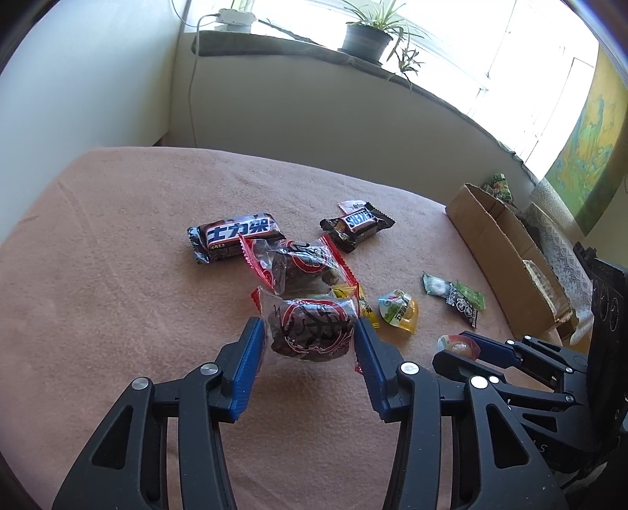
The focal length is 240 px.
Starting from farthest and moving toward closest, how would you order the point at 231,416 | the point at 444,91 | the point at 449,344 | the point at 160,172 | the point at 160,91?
the point at 444,91
the point at 160,91
the point at 160,172
the point at 449,344
the point at 231,416

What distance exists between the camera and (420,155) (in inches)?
27.65

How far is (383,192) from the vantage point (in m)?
0.33

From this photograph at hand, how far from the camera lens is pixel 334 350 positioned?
0.11 meters

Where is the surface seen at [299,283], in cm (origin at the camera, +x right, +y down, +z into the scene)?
(-0.6, 1.4, 15.6)

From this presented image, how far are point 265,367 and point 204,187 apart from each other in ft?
0.62

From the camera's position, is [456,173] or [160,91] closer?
[160,91]

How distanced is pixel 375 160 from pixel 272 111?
355mm

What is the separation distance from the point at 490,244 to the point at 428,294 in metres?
0.14

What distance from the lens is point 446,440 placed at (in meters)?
0.12

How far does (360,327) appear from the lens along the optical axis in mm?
108

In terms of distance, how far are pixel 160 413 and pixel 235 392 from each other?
31mm

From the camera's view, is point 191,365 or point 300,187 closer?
point 191,365

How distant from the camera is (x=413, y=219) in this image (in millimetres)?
303

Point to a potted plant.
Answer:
[367, 37]

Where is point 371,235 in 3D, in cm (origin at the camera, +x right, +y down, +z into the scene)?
(6.7, -2.7, 25.2)

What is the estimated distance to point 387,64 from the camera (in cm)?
49.7

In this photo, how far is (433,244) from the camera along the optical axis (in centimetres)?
28.0
